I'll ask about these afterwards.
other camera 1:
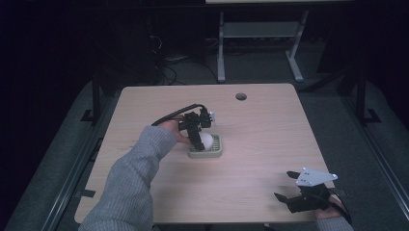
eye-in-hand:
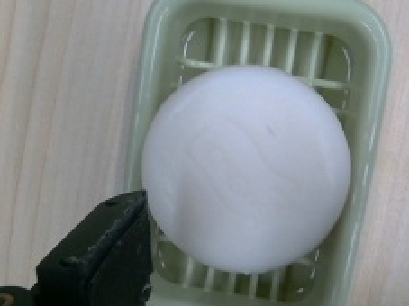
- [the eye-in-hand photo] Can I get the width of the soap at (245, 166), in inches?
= 2.5
